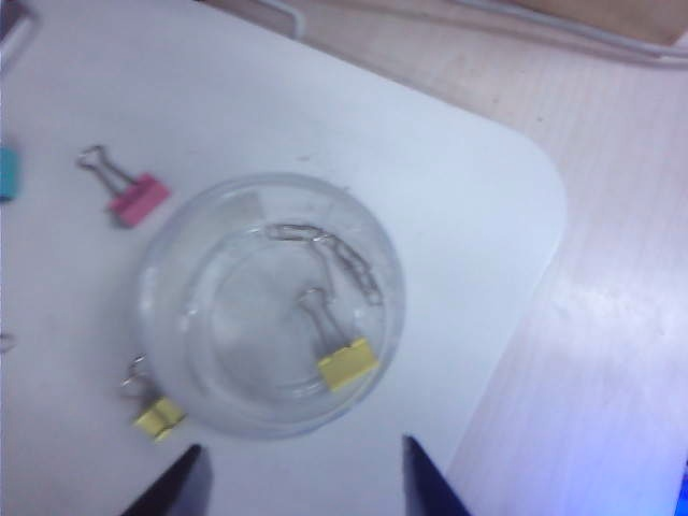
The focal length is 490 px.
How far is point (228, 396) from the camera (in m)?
0.228
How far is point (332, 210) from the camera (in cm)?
25.3
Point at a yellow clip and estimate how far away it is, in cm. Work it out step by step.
Position in the image: (346, 362)
Edges: (322, 379), (372, 351)
Span in the image = √((372 - 322)² + (379 - 351)²) = 57 px
Real span ≈ 2.7 cm
Distance from the camera = focal length × real span / span in the image = 490 × 2.7 / 57 = 23.2 cm
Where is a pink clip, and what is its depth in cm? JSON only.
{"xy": [135, 198], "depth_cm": 24.1}
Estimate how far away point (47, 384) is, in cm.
22.5
